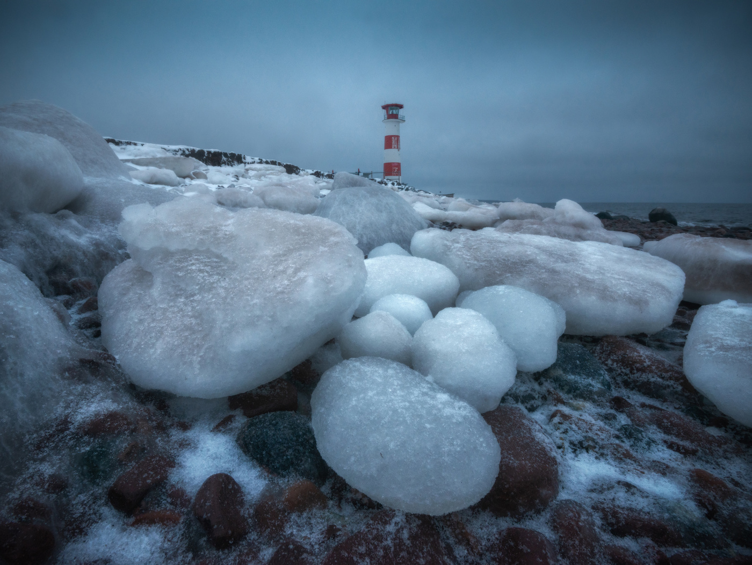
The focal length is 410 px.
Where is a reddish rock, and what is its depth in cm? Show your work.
Location: (521, 465)
Opposite edges: (517, 407), (524, 513)
Size in the image = √((524 - 517)² + (513 - 407)²) = 106 px
Actual size ≈ 24.5 cm
Distance from the camera = focal length · actual size / size in the image = 410 · 24.5 / 106 = 94.8 cm
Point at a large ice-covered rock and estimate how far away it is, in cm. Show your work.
Location: (564, 276)
Opposite edges: (413, 240), (677, 303)
Size in the image = √((677 - 413)² + (303 - 240)²) = 271 px
Actual size ≈ 107.6 cm
Distance from the camera = focal length · actual size / size in the image = 410 · 107.6 / 271 = 162.8 cm
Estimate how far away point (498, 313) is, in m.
1.306
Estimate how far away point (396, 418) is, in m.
0.933
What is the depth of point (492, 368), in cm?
109.5
